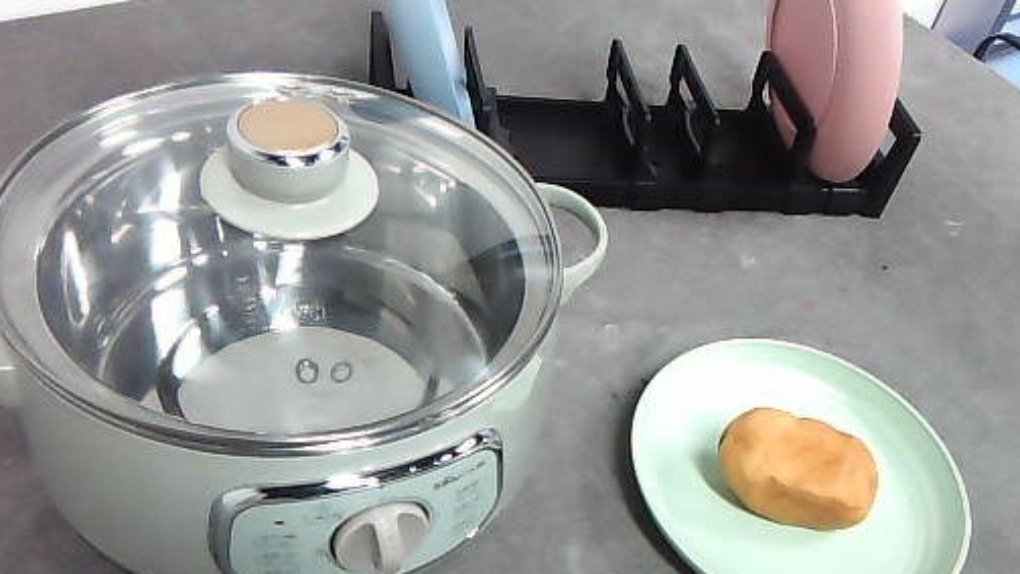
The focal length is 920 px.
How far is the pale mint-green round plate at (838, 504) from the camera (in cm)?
52.0
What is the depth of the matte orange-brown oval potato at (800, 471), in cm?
49.7
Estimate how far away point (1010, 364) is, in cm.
67.5
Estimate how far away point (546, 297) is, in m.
0.44
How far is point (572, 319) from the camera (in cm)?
61.7
